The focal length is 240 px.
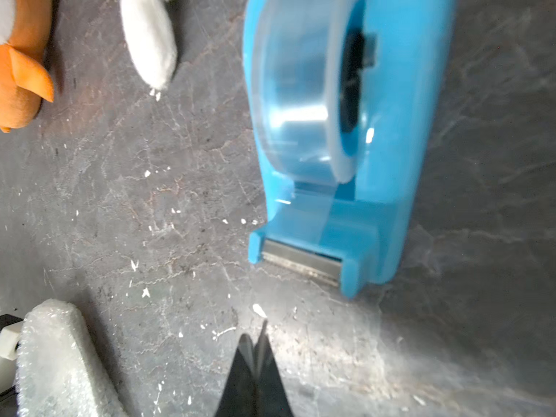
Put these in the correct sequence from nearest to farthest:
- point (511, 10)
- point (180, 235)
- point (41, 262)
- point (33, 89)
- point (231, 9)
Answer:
1. point (511, 10)
2. point (231, 9)
3. point (180, 235)
4. point (33, 89)
5. point (41, 262)

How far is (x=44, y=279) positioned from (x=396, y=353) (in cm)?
43.6

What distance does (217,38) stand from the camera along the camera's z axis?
0.13 m

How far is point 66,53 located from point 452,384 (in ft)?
1.19

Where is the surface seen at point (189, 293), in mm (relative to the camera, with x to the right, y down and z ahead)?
(-61, 54, 163)

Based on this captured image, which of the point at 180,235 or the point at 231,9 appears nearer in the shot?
the point at 231,9

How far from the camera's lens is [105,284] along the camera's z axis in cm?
22.3

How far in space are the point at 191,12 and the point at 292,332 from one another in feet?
0.58

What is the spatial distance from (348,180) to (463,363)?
75 mm

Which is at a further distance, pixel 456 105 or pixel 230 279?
pixel 230 279

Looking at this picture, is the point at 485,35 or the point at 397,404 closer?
the point at 485,35

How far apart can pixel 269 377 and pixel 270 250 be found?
0.04 meters

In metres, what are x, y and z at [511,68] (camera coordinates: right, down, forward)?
(0.069, -0.039, 0.078)

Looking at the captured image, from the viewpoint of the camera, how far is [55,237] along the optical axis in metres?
0.28

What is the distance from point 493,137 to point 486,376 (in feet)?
0.24

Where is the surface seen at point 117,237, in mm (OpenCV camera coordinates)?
(-142, 24, 205)

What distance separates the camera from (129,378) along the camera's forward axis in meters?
0.21

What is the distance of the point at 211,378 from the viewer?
15.9 cm

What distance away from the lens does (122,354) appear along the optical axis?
0.22 meters

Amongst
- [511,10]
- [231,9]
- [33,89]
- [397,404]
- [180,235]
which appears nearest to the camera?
[511,10]

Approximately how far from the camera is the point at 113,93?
18.8cm

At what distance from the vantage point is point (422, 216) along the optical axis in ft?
0.30

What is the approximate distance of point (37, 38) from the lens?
0.21 metres
